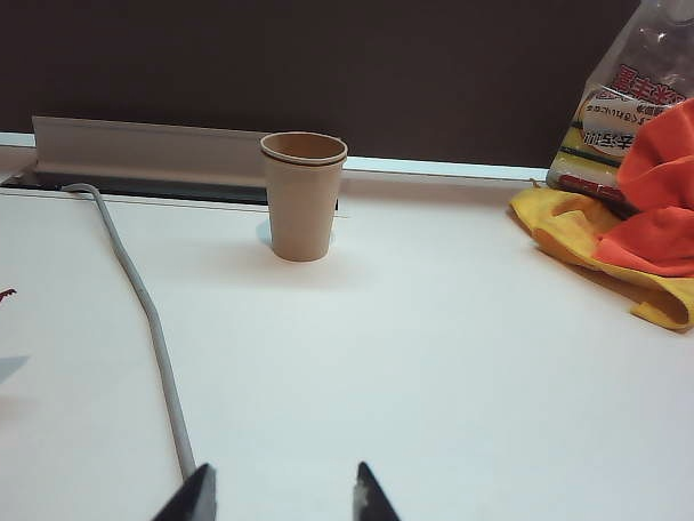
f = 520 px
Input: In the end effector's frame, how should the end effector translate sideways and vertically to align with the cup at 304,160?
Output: left by 0.023 metres and down by 0.057 metres
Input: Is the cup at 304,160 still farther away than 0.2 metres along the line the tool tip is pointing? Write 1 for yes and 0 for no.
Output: 1
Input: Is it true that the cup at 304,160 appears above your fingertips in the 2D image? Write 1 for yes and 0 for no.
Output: 1
